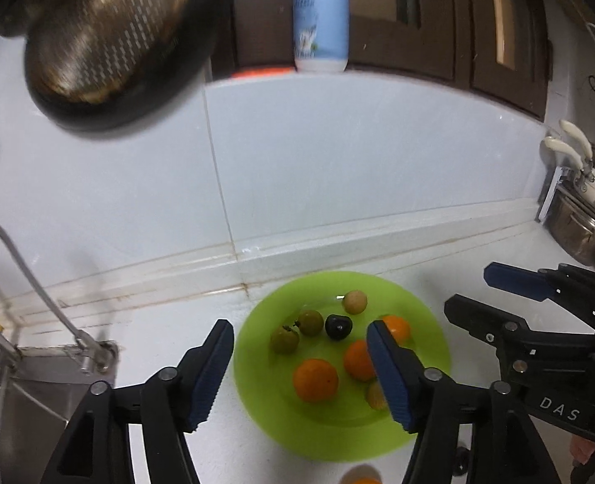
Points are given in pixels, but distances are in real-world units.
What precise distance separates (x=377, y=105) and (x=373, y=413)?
0.309m

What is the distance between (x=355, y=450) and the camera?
149mm

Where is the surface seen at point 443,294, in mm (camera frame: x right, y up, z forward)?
(195, -67, 295)

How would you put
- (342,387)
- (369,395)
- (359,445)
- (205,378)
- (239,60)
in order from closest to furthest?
1. (205,378)
2. (359,445)
3. (369,395)
4. (342,387)
5. (239,60)

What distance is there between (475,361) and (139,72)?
42.6 cm

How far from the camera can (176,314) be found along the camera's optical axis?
11.46 inches

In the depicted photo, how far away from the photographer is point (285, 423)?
0.174m

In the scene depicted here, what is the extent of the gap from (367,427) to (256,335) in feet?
0.467

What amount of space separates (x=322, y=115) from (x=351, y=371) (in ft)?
0.818

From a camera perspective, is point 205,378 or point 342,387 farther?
point 342,387

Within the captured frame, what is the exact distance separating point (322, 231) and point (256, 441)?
0.252 meters

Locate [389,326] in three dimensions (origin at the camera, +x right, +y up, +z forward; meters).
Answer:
(0.091, -0.083, 0.230)

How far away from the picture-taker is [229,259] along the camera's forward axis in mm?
305

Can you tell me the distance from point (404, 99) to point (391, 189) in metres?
0.120

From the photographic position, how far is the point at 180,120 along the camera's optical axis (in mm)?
205

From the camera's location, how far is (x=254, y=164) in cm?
25.4

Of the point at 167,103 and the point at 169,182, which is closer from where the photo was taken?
the point at 167,103

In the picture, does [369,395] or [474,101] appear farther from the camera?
[474,101]

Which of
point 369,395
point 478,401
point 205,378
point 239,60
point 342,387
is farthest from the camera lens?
point 239,60

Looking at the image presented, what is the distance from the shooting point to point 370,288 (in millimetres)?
291

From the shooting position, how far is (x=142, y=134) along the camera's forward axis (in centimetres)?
20.0

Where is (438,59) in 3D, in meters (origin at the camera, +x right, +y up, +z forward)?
(0.212, 0.283, 0.270)

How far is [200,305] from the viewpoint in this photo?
0.303 metres
